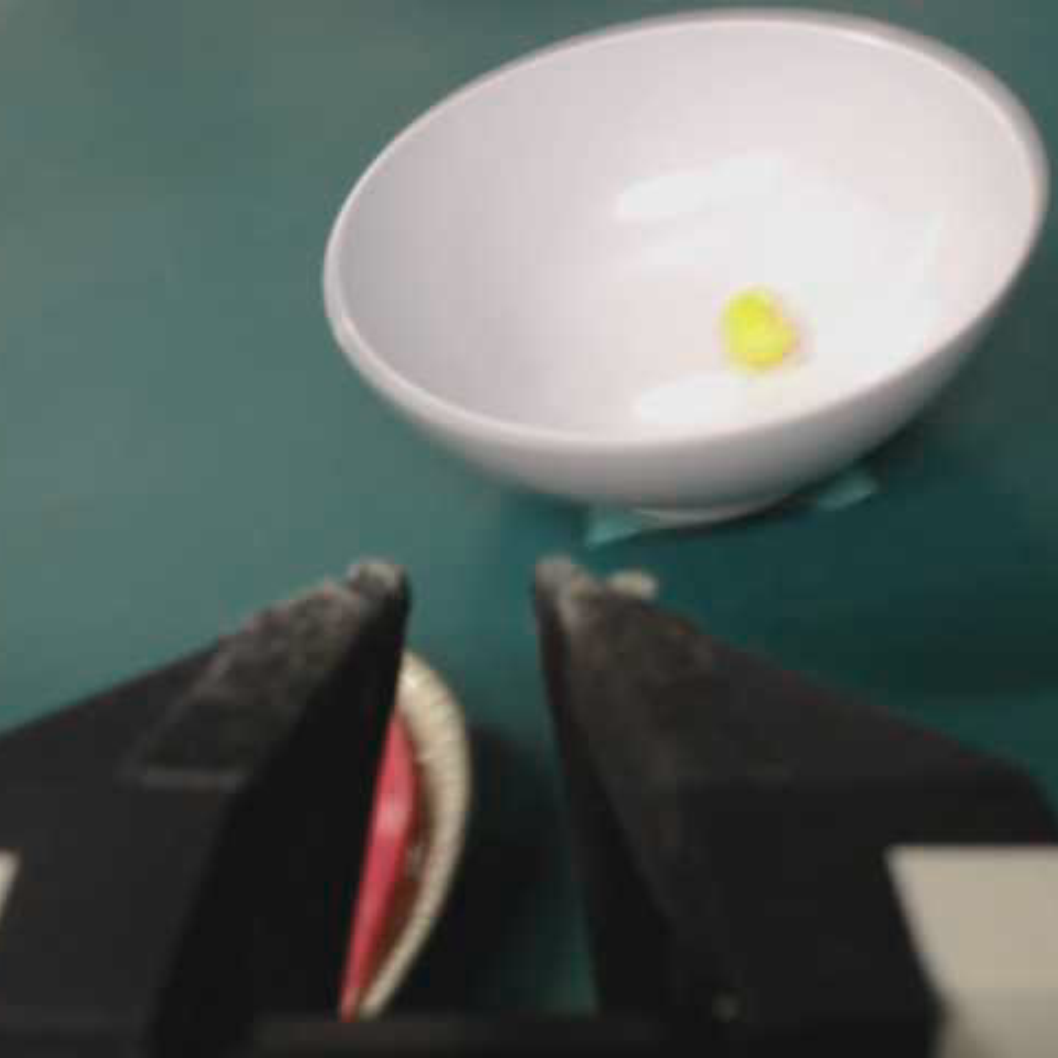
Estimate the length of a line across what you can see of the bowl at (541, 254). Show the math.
Actual size ≈ 14.7 cm
Edges: (392, 407), (1013, 96)
Size in pixels = √((1013 - 392)² + (407 - 96)²) = 695 px
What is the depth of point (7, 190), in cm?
52.4
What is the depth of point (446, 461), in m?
0.374
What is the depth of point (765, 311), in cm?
34.9
